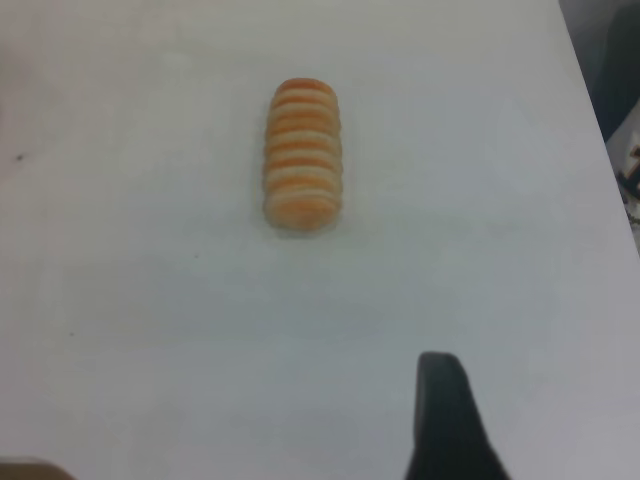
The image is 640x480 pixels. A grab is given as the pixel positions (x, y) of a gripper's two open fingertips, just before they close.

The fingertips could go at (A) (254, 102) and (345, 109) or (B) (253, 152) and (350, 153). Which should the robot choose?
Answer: B

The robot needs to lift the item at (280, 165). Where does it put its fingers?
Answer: [[252, 158], [351, 163]]

